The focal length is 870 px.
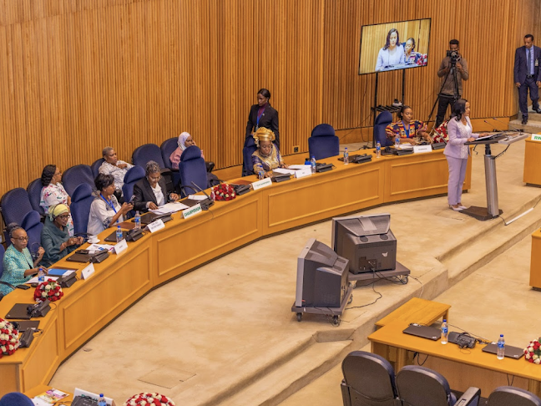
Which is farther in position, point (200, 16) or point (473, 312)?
point (200, 16)

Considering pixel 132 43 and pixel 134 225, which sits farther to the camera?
pixel 132 43

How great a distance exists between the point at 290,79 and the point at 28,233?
577 centimetres

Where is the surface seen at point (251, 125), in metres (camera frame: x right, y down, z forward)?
(-0.26, -1.05, 11.80)

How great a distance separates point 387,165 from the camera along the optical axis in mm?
11569

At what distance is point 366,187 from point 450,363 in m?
4.75

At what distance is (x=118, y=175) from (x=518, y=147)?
7.35 m

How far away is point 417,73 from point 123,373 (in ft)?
31.5

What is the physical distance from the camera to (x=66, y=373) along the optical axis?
704cm

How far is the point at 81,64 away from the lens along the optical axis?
10314mm

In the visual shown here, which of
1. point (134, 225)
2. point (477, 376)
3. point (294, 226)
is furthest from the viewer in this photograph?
point (294, 226)

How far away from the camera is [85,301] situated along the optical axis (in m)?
7.44

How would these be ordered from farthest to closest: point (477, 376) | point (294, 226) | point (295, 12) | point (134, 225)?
point (295, 12), point (294, 226), point (134, 225), point (477, 376)

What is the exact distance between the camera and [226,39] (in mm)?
12196

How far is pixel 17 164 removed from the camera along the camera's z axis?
942 cm

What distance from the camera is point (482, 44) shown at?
49.8 ft

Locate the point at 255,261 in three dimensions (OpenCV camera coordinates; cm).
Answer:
(-17, 65, 968)

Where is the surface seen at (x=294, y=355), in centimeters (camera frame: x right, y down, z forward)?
(21, 134, 762)

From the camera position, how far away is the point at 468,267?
9.92 metres

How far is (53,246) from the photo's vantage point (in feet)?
27.2

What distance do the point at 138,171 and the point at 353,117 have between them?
5704 millimetres

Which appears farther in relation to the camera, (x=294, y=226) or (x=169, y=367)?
(x=294, y=226)

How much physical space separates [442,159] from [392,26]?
117 inches
